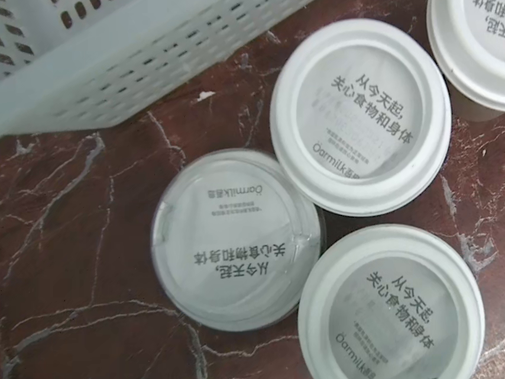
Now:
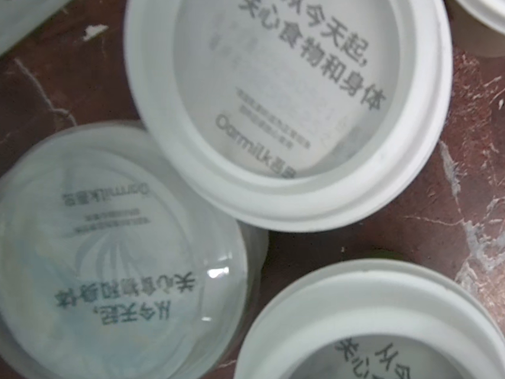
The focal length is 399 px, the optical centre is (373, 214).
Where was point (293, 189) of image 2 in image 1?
[357, 184]
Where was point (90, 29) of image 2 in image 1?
[202, 94]
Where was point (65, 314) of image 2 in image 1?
[198, 269]
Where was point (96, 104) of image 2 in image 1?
[200, 143]
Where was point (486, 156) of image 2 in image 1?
[474, 188]
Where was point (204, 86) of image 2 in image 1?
[309, 126]
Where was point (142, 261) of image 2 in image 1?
[252, 236]
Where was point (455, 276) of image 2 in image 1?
hidden
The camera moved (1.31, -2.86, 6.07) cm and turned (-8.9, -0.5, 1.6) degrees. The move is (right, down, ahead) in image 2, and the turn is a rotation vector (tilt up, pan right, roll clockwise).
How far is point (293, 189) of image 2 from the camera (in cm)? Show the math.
Match in image 1: (357, 184)
Lens distortion: small
Corrected for the turn = (357, 184) rotated by (8.9, 0.5, -1.6) degrees = (358, 121)
Shift in y = 121 - 189 = -68 px
Pixels from centre = 121 - 214 = -93 px
Depth = (focal length · move down - pixels from centre · move ahead) / shift = (399 · (-2.86) - (-93) · 6.07) / (-68) = (-1141.14 - (-564.51)) / (-68) = -576.63 / (-68) = 8.5 cm
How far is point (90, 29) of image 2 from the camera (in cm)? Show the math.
Match in image 1: (202, 94)
Lens distortion: small, but non-square pixels can throw off triangulation
Depth ≈ 15.7 cm
